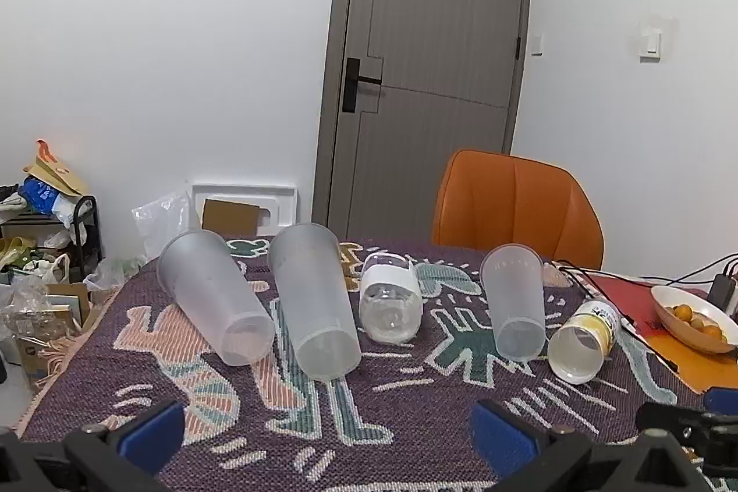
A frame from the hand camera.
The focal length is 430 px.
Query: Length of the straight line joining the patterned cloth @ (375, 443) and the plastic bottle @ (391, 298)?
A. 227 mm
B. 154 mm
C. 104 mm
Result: B. 154 mm
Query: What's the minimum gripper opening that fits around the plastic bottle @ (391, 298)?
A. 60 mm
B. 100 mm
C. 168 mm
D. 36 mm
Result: A. 60 mm
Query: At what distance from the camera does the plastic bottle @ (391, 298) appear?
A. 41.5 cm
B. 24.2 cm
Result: A. 41.5 cm
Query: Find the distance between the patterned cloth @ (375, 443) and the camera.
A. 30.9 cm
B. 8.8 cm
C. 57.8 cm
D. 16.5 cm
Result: A. 30.9 cm
